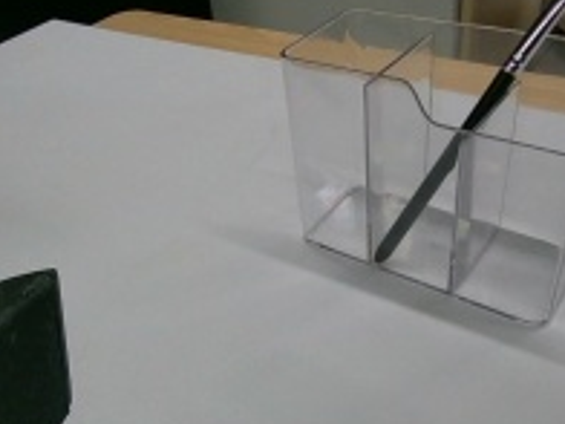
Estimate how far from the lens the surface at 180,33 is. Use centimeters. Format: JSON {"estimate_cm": 65.9}
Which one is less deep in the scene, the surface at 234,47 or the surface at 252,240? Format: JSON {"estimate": "surface at 252,240"}
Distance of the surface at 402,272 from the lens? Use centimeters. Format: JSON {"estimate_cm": 29.5}
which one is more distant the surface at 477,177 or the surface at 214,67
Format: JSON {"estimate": "surface at 214,67"}
